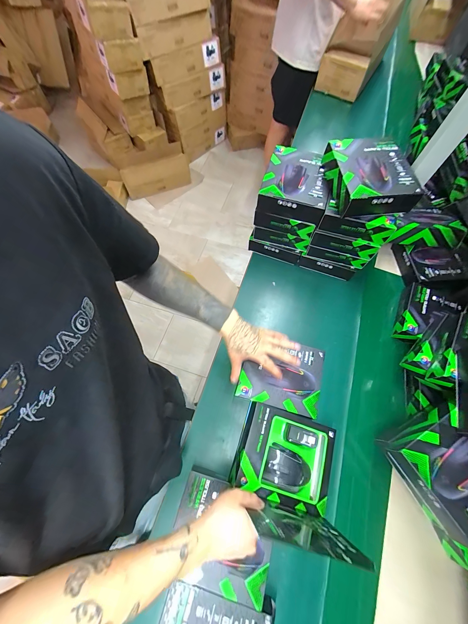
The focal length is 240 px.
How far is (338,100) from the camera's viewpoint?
3.542ft

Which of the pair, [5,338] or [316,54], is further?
[316,54]

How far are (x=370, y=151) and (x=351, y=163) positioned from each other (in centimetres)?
5.5

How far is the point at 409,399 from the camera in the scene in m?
0.575

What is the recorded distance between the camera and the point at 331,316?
663mm

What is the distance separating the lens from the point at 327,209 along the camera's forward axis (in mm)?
546

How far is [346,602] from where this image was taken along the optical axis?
50.0cm

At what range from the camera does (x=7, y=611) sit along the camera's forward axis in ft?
0.769

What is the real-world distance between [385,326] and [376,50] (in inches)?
40.27

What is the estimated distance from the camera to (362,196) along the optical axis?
48.5cm

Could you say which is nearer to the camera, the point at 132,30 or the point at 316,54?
the point at 316,54

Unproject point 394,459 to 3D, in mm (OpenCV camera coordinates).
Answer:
(300, 275, 453)

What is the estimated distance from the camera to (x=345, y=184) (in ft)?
1.640

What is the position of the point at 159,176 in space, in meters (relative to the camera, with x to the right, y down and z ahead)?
(-0.550, -1.000, 1.793)

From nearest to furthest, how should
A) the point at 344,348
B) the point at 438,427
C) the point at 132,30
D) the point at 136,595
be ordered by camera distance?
the point at 136,595
the point at 438,427
the point at 344,348
the point at 132,30

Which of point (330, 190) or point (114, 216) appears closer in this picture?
point (114, 216)

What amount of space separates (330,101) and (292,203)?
906mm

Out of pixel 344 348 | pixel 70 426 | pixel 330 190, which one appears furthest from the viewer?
pixel 344 348

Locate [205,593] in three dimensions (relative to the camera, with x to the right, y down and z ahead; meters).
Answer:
(-0.049, 0.477, 0.411)

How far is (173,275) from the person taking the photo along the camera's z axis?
0.441 meters

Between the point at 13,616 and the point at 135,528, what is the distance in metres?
0.213

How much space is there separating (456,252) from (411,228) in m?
0.155

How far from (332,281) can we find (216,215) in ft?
4.376
